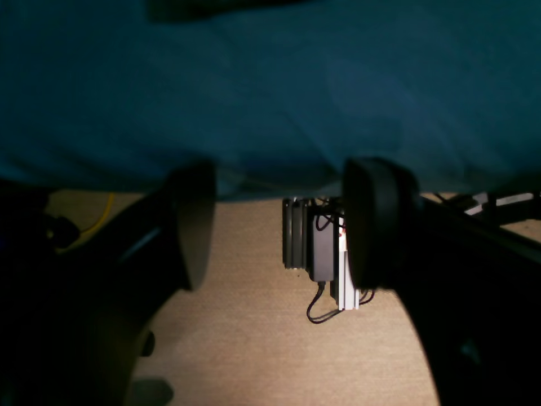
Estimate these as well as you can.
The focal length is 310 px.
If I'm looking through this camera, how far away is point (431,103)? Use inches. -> 4.3 in
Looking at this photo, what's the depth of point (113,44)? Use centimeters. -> 11.1 cm
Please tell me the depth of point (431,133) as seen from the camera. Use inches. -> 4.3 in
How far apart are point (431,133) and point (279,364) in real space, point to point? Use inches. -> 40.4 in
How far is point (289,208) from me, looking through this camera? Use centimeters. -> 85.5 cm
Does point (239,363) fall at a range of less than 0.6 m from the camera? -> no
